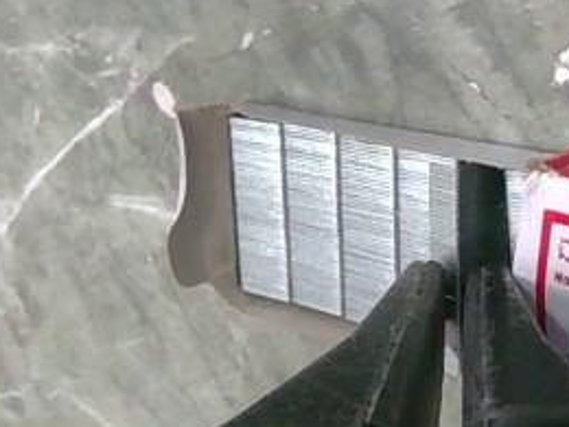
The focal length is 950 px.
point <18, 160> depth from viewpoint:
25.0 cm
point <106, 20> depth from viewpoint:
21.3 cm
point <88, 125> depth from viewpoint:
22.7 cm
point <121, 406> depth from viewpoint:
24.6 cm
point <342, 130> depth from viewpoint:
17.3 cm
